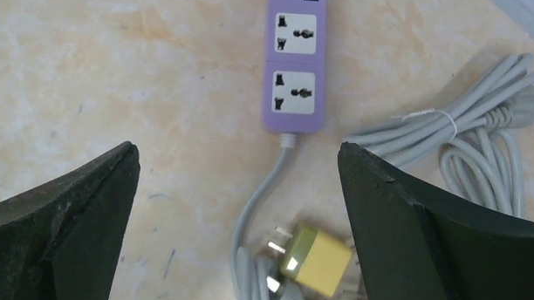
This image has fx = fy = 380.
Query: How far ahead of the fingertips, in the direction they point, is the yellow plug in millimetres? Tell me briefly.
Result: About 7mm.
Query: The purple socket strip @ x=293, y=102 — how far ahead of the fingertips along the approach axis in millimetres? Tell me briefly.
Result: Roughly 111mm ahead of the tips.
Query: Is the yellow plug left or right of the robot hand? Tell me briefly.
Result: The yellow plug? right.
Query: Is the purple socket strip positioned to the left or right of the gripper in this frame? Tell me briefly.
Result: Looks like right.
